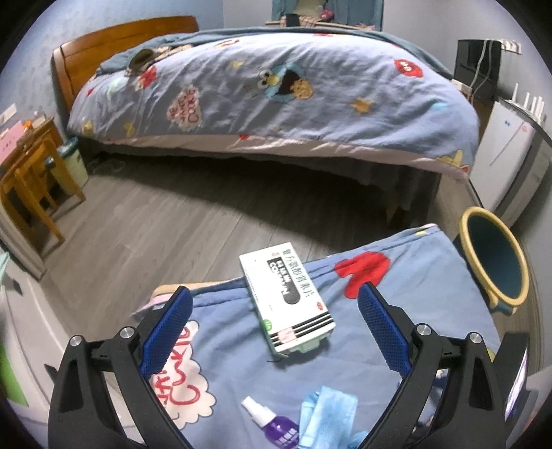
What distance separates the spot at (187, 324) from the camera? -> 22.6 cm from the camera.
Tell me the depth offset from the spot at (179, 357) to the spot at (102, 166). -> Close to 77.5 cm.
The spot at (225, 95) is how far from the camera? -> 50.3 cm or so.
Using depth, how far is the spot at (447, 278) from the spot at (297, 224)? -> 45.6 cm
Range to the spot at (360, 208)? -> It's 69.5 cm away.
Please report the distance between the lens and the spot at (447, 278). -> 26.1 cm.
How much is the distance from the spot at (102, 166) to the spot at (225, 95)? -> 106.3 cm or so.
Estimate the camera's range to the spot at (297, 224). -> That's 65.0 cm.
